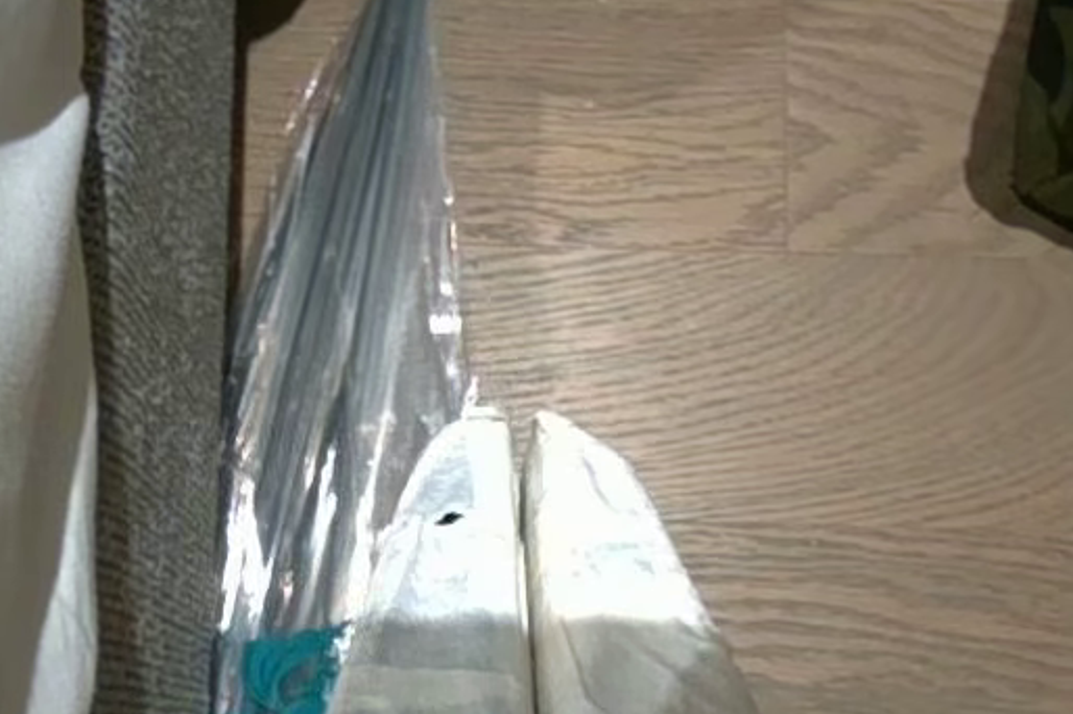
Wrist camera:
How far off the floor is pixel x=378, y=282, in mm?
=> It's 25 millimetres up.
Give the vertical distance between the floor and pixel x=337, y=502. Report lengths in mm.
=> Its height is 37 millimetres.
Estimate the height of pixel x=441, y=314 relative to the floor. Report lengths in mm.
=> Its height is 18 millimetres.
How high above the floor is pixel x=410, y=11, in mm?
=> It's 16 millimetres up.
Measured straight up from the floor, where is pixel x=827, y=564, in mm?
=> It's 0 millimetres up.
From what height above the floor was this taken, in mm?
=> It's 631 millimetres up.
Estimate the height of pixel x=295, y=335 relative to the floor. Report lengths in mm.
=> Its height is 35 millimetres.
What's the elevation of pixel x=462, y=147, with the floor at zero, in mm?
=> It's 0 millimetres up.
